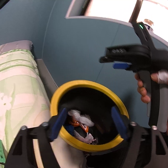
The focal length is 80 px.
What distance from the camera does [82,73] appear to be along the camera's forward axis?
60.1cm

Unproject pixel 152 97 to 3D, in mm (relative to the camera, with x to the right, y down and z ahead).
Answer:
(114, 22, 94)

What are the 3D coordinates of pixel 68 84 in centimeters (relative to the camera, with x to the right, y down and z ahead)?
(-5.8, 0.1, 28.5)

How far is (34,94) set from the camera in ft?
0.799

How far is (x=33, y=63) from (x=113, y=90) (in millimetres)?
555

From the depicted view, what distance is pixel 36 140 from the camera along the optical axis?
0.128 metres

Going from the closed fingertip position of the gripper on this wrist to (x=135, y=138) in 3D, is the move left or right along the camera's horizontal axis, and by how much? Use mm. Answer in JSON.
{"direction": "right", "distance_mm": 36}

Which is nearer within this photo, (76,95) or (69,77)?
(76,95)

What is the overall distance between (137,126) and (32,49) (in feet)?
5.910

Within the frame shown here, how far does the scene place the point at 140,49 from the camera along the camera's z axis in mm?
85

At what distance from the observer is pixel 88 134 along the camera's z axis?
377mm

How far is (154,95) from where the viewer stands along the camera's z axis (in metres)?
0.091

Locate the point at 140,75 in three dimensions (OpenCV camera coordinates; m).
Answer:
(0.107, -0.017, 0.124)

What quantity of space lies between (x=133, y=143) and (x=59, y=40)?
39.20 inches

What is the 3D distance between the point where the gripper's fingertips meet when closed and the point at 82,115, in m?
0.310

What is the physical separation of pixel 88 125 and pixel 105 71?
0.314m

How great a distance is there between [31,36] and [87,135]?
172.8 cm

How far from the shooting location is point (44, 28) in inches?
44.31

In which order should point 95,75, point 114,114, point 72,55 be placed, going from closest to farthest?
point 114,114
point 95,75
point 72,55

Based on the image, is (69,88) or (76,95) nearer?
(69,88)

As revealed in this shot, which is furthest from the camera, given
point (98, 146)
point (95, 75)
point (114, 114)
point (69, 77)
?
point (69, 77)

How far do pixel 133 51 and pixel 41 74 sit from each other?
1.310 meters

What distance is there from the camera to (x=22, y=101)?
19.3 centimetres

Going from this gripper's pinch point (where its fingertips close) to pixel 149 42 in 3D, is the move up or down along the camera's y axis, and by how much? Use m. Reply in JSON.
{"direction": "up", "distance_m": 0.109}

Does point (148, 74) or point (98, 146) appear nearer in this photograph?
point (148, 74)

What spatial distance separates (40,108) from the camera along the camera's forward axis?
0.216 meters

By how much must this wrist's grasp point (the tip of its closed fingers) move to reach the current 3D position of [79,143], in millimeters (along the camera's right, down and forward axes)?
(-20, 89, 10)
